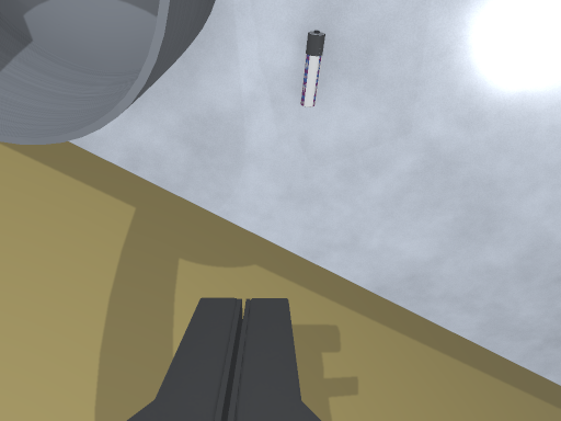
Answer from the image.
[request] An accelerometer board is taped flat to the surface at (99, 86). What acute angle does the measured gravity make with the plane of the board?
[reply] 3°
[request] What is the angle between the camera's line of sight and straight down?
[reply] 38°
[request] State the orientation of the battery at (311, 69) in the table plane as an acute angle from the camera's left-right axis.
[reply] 86°
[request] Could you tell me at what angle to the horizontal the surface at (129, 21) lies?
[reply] 0°
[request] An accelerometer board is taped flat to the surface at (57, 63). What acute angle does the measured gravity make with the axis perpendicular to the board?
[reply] 86°
